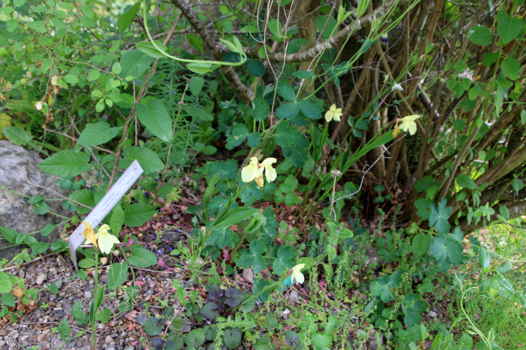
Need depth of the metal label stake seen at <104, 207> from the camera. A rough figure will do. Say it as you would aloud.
Fifty-one centimetres.
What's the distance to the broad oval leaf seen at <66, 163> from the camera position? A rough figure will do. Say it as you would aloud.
Fifty-five centimetres.
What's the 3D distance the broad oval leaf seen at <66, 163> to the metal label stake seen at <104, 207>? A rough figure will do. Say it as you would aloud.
Ten centimetres.
